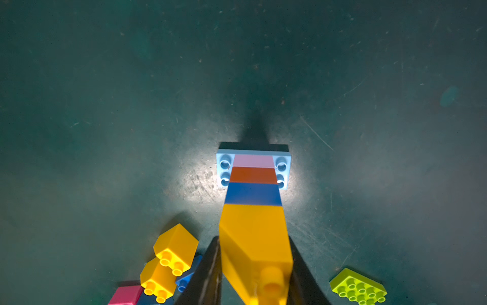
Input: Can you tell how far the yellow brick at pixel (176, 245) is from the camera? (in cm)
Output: 16.9 cm
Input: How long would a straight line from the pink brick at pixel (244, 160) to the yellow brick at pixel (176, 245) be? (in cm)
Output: 11.0 cm
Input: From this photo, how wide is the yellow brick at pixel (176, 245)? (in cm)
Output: 4.2 cm
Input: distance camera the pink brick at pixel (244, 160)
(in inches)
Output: 5.4 in
